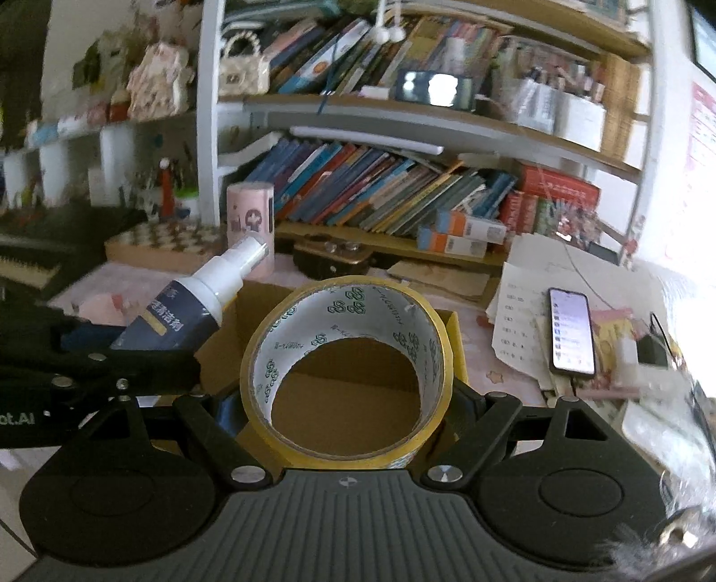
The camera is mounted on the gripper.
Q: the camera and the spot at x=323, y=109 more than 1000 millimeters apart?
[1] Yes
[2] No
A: 2
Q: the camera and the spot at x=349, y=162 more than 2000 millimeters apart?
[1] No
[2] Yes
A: 1
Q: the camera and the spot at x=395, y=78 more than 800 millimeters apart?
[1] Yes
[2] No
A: 2
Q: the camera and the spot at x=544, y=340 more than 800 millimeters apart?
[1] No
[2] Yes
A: 1
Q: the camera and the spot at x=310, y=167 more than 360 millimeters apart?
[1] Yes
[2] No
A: 1
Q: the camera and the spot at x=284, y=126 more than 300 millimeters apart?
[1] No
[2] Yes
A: 2
